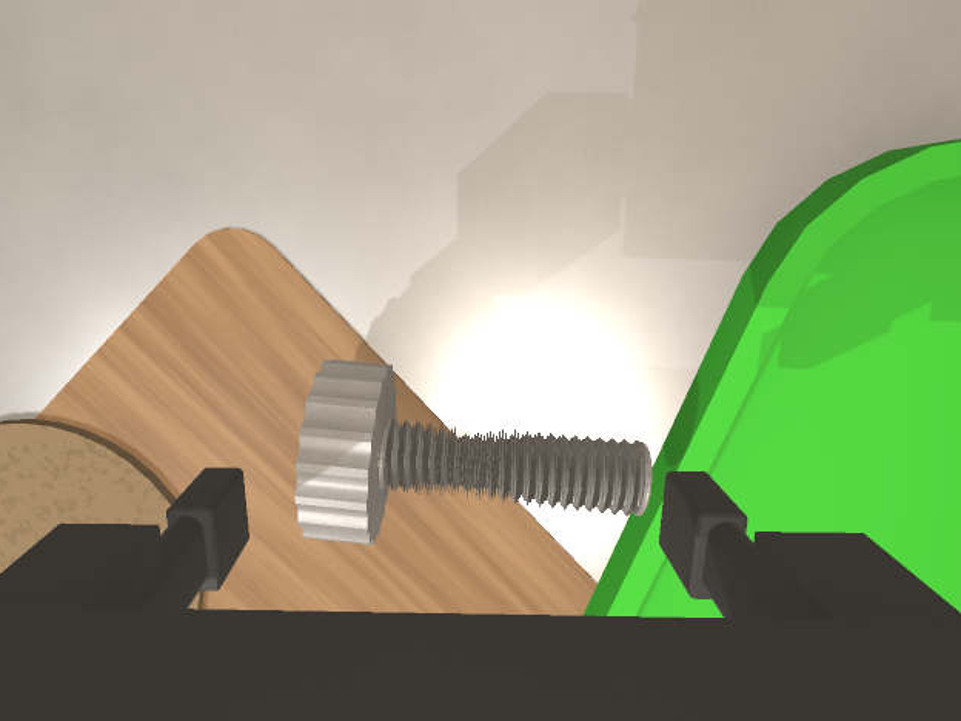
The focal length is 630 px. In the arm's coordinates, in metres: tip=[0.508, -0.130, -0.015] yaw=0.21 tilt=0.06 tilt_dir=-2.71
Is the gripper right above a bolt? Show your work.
Bolt: pixel (393, 455)
Going straight down, the gripper lands at: (457, 451)
Offset right in the image ≈ -0.016 m
Offset up in the image ≈ -0.001 m
Image right, in the arm's axes = (cos(yaw), sin(yaw)) = (cos(0.21), sin(0.21)) = (0.978, 0.208)
Image up, in the arm's axes = (-sin(yaw), cos(yaw)) = (-0.208, 0.978)
Move = offset right × image right + offset up × image up = -0.016 × (0.978, 0.208) + (-0.001) × (-0.208, 0.978) = (-0.015, -0.004) m
Target = tip + move = (0.508, -0.130) + (-0.015, -0.004) = (0.493, -0.134) m
Length of the move = √((-0.015)² + (-0.004)²) = 0.016 m
Lined up (within 0.02 m)? 0.016 < 0.02, so yes
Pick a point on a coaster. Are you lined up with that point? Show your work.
Coaster: pixel (19, 499)
Going straight down, the gripper lands at: (457, 451)
Offset right in the image ≈ -0.147 m
Offset up in the image ≈ -0.032 m
Image right, in the arm's axes = (cos(yaw), sin(yaw)) = (cos(0.21), sin(0.21)) = (0.978, 0.208)
Image up, in the arm's axes = (-sin(yaw), cos(yaw)) = (-0.208, 0.978)
Move = offset right × image right + offset up × image up = -0.147 × (0.978, 0.208) + (-0.032) × (-0.208, 0.978) = (-0.137, -0.062) m
Target = tip + move = (0.508, -0.130) + (-0.137, -0.062) = (0.371, -0.192) m
Length of the move = √((-0.137)² + (-0.062)²) = 0.150 m
Lined up (within 0.02 m)? 0.150 ≥ 0.02, so no
